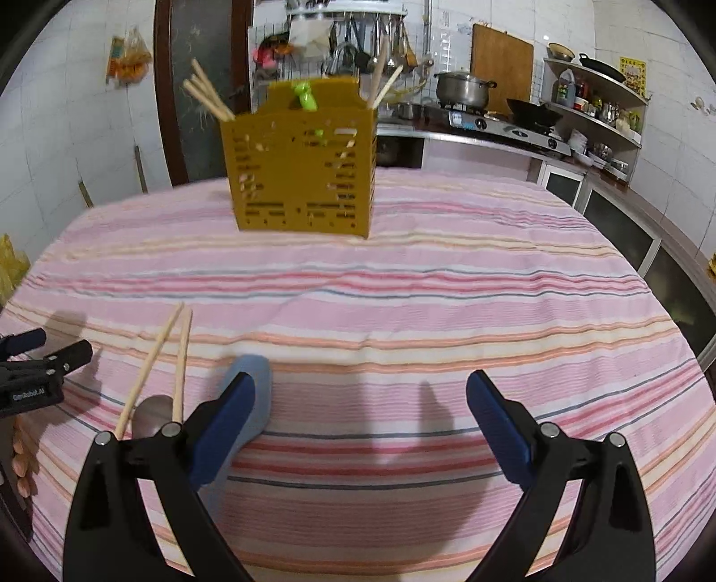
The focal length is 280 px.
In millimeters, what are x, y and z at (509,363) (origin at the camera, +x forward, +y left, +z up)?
(161, -100, -47)

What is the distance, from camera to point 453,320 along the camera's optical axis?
7.51 inches

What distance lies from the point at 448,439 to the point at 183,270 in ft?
0.87

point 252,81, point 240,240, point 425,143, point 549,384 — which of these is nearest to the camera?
point 549,384

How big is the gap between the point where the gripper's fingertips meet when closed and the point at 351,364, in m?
0.04

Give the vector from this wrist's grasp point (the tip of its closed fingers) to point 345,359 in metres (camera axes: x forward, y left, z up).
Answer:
(0.038, 0.010, -0.004)

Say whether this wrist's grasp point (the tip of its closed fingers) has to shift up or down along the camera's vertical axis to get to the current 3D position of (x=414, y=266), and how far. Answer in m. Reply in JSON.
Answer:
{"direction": "up", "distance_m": 0.061}

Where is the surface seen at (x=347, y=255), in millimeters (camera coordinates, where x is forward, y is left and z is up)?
(247, 11, 35)

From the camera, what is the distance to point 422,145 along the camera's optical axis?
3.028ft

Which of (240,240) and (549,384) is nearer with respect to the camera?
(549,384)

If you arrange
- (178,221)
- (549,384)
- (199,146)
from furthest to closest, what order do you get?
1. (199,146)
2. (178,221)
3. (549,384)

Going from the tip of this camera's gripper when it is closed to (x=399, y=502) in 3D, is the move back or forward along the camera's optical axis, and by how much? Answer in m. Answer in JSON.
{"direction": "back", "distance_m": 0.026}

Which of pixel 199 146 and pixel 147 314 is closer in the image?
pixel 147 314

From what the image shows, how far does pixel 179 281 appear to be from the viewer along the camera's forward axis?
220 mm

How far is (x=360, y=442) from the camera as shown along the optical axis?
12.8 cm

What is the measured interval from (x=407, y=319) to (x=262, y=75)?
142.2cm

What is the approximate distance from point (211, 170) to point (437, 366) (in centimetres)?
180.4

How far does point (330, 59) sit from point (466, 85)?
68.3cm

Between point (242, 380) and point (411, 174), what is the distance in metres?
0.40

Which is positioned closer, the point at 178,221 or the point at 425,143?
the point at 178,221

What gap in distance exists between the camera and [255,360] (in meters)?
0.16

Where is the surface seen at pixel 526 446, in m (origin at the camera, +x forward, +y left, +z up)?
(0.062, -0.050, -0.045)

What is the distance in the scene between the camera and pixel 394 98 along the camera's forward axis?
1177 mm

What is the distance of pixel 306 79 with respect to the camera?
237 millimetres

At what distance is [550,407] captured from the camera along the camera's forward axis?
0.437ft

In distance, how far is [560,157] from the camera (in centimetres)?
97.0

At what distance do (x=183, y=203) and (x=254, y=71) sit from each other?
127.8 centimetres
